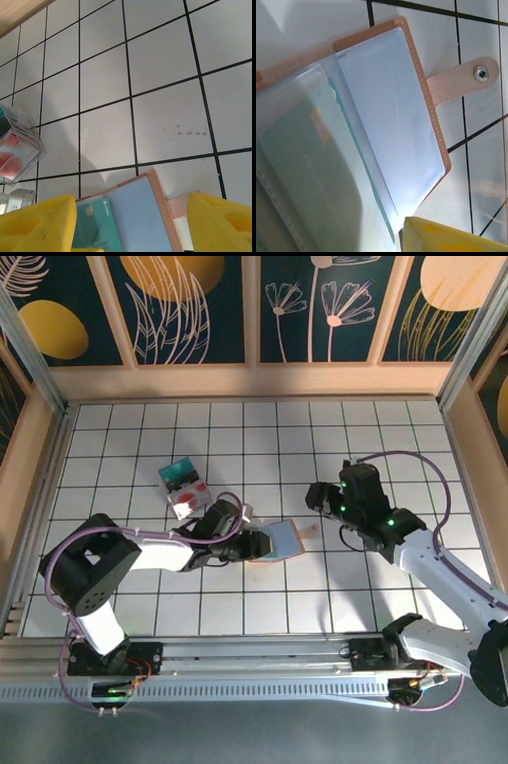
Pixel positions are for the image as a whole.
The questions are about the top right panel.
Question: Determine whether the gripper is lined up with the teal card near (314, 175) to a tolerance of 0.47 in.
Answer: No

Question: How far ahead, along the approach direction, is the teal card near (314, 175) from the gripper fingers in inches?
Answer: ~0.3 in

